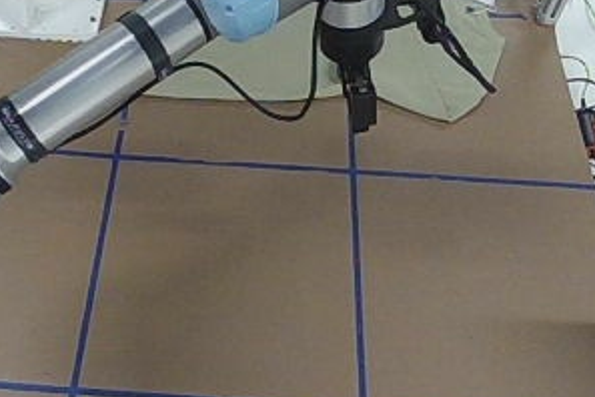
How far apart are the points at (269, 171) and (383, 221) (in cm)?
20.2
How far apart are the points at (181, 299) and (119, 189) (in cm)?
22.6
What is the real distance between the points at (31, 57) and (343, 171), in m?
0.62
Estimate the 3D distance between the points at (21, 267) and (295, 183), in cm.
45.7
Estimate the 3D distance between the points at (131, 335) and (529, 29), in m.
0.96
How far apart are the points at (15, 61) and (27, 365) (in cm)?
60.2
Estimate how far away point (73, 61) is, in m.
0.78
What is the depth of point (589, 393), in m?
1.02
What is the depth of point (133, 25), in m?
0.79
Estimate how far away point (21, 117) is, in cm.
76.0
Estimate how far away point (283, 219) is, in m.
1.18
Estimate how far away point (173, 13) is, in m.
0.79
